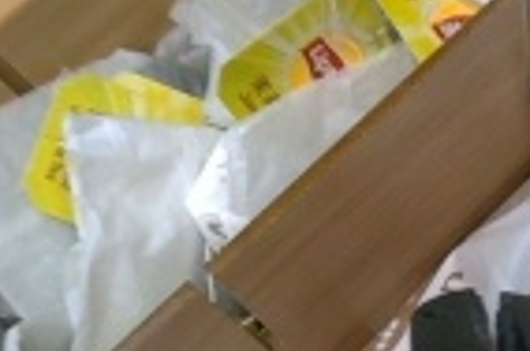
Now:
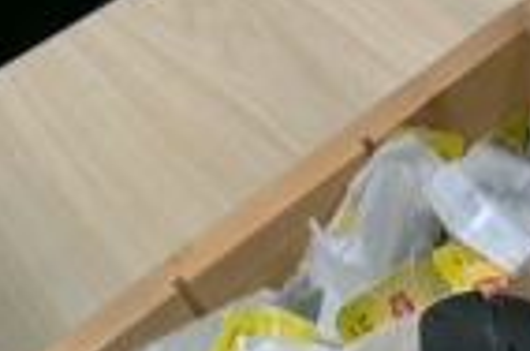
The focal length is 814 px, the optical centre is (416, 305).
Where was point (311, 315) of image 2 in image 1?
[197, 87]
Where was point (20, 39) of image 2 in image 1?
out of view
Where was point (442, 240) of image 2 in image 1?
out of view
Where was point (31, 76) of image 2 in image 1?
out of view
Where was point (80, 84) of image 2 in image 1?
out of view
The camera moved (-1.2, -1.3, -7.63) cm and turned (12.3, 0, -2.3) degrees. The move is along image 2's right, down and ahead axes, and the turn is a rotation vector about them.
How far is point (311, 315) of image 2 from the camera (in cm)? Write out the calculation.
In image 1: (197, 87)
Lens distortion: small
Without the rotation = (197, 87) rotated by (-12.3, 0, 2.3) degrees = (210, 258)
Shift in x = 210 - 311 = -101 px
Pixels from centre = 210 - 416 = -206 px
Depth = (focal length * move right - pixels from centre * move ahead) / shift = (814 * (-1.2) - (-206) * (-7.63)) / (-101) = (-976.8 - 1571.78) / (-101) = -2548.58 / (-101) = 25.2 cm
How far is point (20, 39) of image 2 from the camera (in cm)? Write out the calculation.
In image 1: out of view, so can't triangulate
Estimated depth ~ 59.5 cm
